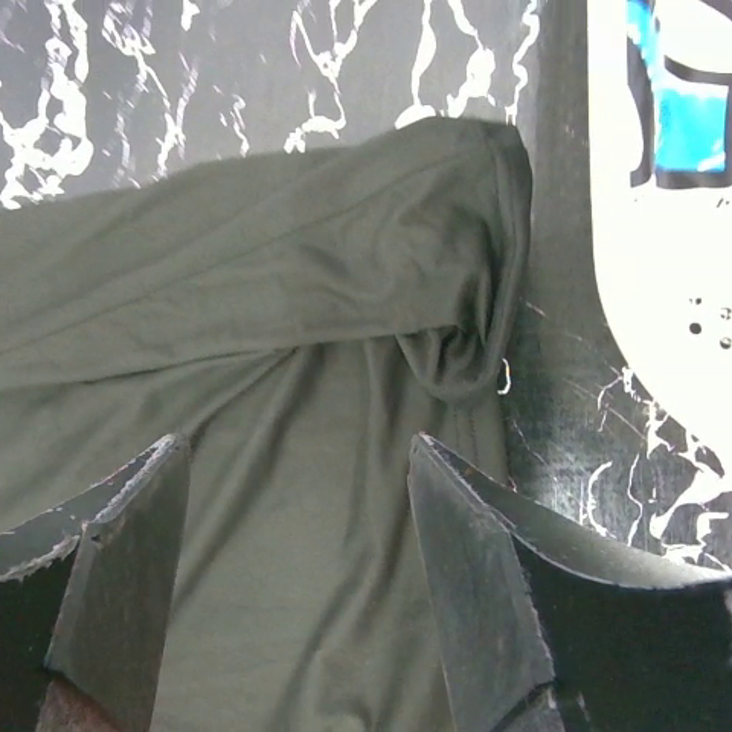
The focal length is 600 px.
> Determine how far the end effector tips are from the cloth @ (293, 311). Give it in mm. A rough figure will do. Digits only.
146
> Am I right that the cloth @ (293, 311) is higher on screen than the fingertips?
yes
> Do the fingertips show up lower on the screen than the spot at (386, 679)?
no
